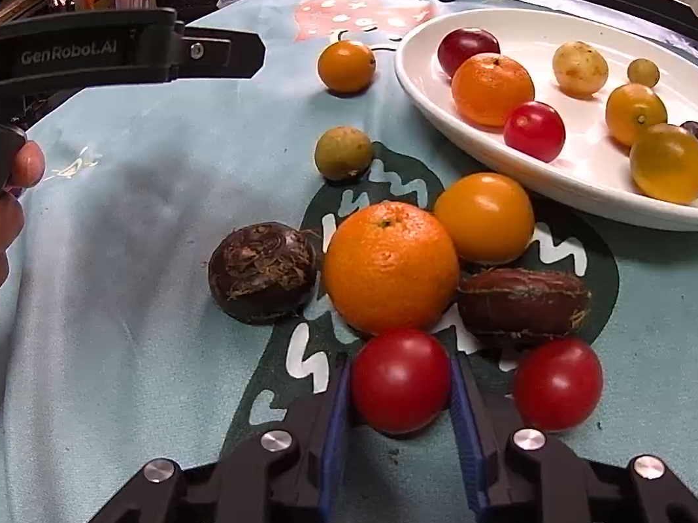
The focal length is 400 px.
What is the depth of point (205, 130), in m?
0.232
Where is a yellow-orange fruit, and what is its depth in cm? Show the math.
Pixel: (485, 217)
Endpoints: (464, 177), (513, 261)
Size in pixels = sqrt((513 - 464)^2 + (261 - 177)^2) = 97 px
Physical size: about 3.6 cm
Depth = focal length * physical size / size in pixels = 400 * 3.6 / 97 = 14.8 cm
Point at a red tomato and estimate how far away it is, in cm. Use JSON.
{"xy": [401, 380], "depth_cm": 10.5}
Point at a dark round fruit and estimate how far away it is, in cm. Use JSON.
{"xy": [263, 273], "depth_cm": 13.6}
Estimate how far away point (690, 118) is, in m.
0.225
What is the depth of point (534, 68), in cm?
26.4
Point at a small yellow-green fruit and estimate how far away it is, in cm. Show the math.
Pixel: (342, 152)
Endpoints: (314, 155), (373, 155)
Size in pixels = 373 - 314 = 59 px
Physical size: about 2.9 cm
Depth = focal length * physical size / size in pixels = 400 * 2.9 / 59 = 19.7 cm
